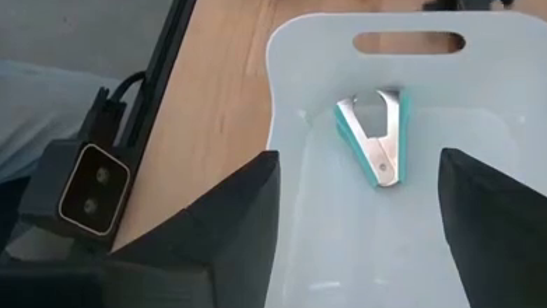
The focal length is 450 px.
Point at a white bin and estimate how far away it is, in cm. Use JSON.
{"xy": [367, 284], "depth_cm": 23.1}
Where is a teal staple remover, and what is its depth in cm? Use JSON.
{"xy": [378, 151], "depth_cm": 25.3}
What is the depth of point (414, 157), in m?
0.264
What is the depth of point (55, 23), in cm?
149.2
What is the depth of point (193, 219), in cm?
6.9
